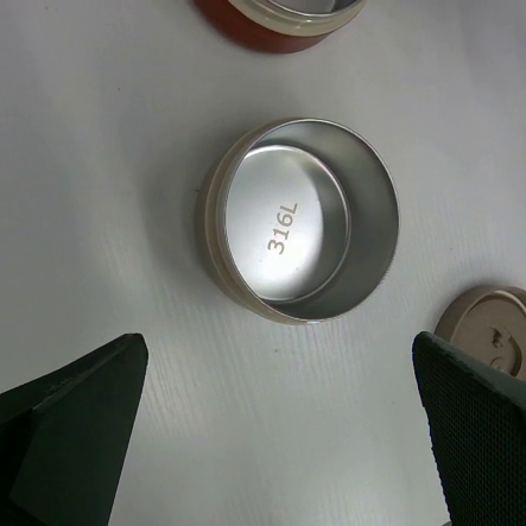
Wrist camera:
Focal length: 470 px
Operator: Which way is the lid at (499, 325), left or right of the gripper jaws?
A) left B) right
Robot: B
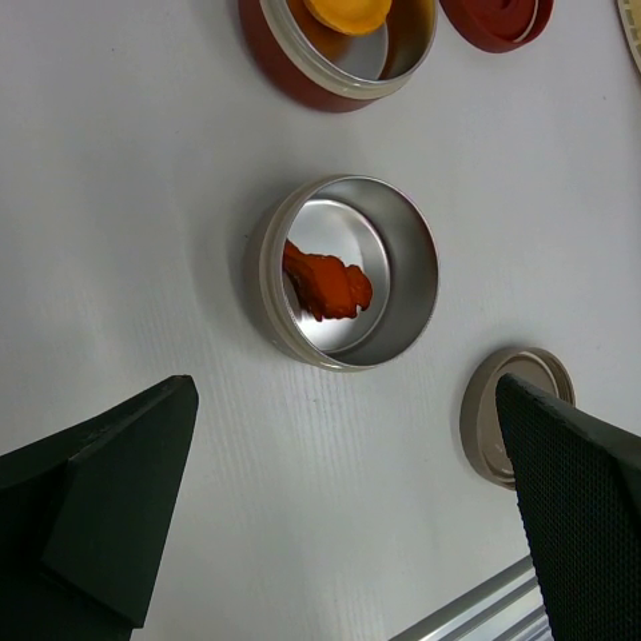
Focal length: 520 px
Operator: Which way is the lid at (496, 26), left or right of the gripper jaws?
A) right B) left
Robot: A
